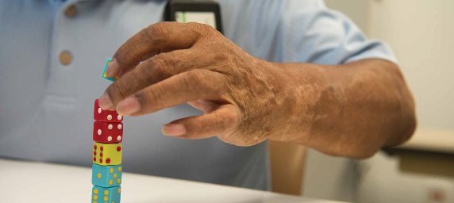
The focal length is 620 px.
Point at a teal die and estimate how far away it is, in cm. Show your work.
Position in the image: (106, 175)
Edge pixels: (91, 176), (122, 173)
Size in pixels = √((122 - 91)² + (176 - 173)²) = 31 px
Physical size ≈ 2.1 cm
Depth = focal length · physical size / size in pixels = 620 · 2.1 / 31 = 42.0 cm
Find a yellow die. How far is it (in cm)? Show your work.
Position in the image: (107, 154)
Edge pixels: (93, 154), (121, 154)
Size in pixels = 121 - 93 = 28 px
Physical size ≈ 1.8 cm
Depth = focal length · physical size / size in pixels = 620 · 1.8 / 28 = 39.9 cm
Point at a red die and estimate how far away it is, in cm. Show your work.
Position in the image: (107, 132)
Edge pixels: (93, 132), (122, 132)
Size in pixels = 122 - 93 = 29 px
Physical size ≈ 1.9 cm
Depth = focal length · physical size / size in pixels = 620 · 1.9 / 29 = 40.6 cm
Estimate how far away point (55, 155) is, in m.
0.606
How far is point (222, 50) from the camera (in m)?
0.393
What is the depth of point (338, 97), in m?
0.519
